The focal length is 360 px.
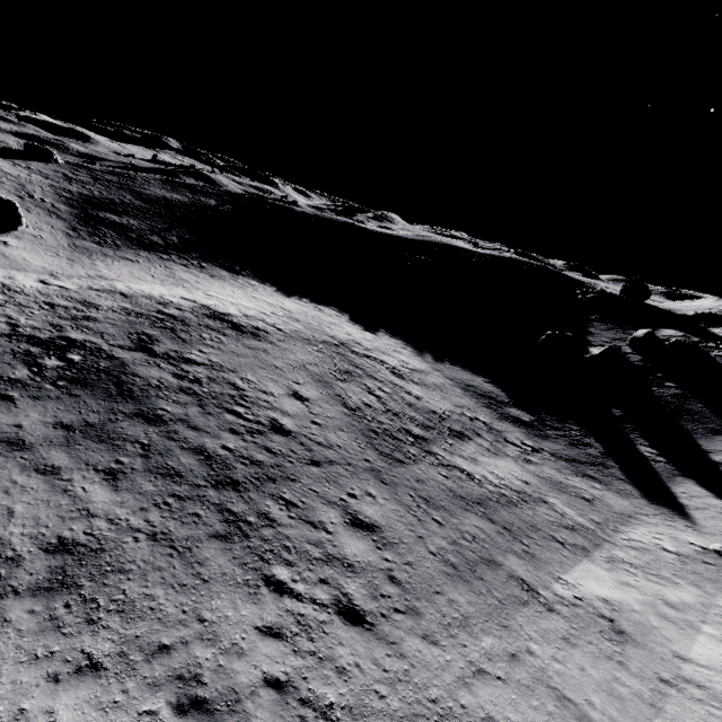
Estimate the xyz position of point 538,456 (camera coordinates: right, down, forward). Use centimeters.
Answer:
(1040, 558, 2112)

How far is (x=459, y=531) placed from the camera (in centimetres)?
1402

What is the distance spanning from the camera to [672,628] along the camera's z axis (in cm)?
1231

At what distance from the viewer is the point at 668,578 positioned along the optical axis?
1456 cm

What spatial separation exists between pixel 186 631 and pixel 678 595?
17211 millimetres

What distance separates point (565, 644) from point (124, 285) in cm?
3139

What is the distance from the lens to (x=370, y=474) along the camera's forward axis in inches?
604

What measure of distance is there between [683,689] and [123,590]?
15.8 metres

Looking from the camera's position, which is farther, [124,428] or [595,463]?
[595,463]

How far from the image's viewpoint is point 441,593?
37.4ft

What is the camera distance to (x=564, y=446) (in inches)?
888

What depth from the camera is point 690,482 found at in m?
20.2

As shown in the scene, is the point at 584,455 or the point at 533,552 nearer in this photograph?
the point at 533,552

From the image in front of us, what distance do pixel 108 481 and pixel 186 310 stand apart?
15.5m

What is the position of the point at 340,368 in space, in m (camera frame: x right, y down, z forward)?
(-1.35, 0.47, 23.28)

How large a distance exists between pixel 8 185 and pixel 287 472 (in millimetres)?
42661

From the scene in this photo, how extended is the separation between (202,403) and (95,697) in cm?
1038

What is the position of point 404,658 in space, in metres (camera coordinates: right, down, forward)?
(1.13, 7.74, 9.40)

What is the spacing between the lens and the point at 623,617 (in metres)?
12.4

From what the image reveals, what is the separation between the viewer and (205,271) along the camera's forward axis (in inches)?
1407

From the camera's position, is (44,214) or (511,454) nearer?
(511,454)

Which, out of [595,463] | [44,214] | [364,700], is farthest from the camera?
[44,214]

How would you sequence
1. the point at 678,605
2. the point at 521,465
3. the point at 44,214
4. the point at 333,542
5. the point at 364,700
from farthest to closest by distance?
1. the point at 44,214
2. the point at 521,465
3. the point at 678,605
4. the point at 333,542
5. the point at 364,700
